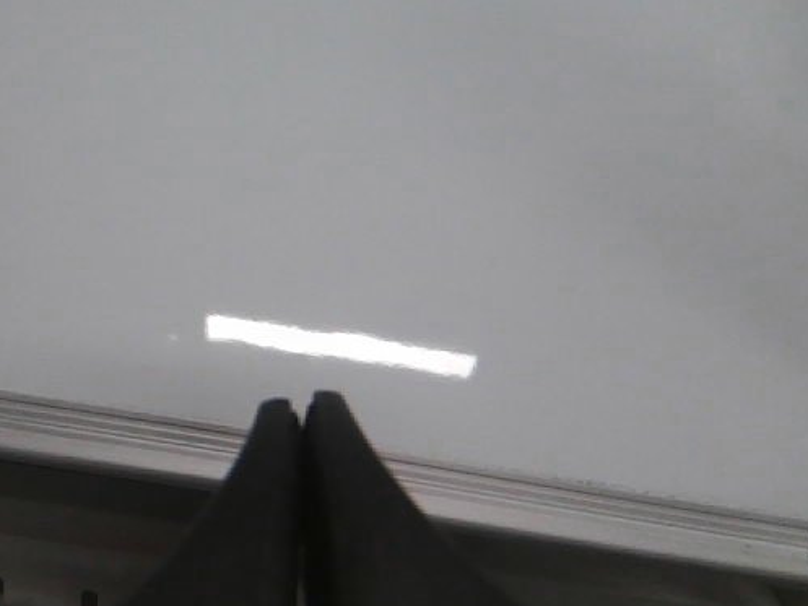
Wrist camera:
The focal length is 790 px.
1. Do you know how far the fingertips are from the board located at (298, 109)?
17.9 cm
